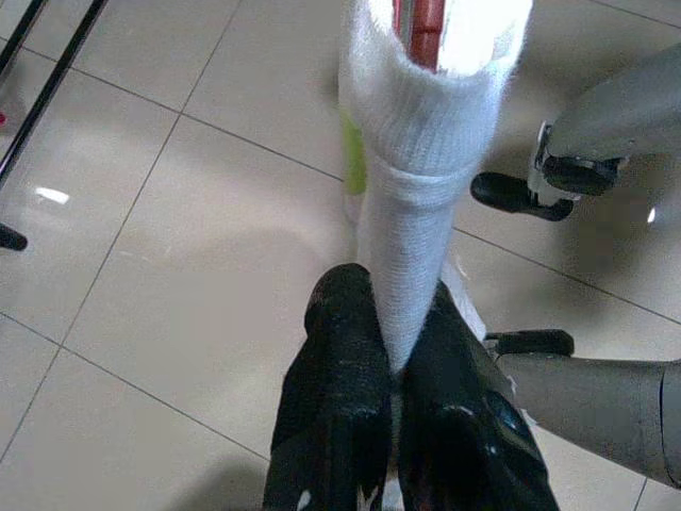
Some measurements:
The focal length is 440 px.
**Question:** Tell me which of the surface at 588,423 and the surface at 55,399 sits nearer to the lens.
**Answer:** surface at 588,423

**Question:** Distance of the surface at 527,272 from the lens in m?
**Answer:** 0.778

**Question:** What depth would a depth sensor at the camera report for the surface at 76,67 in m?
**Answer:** 0.933

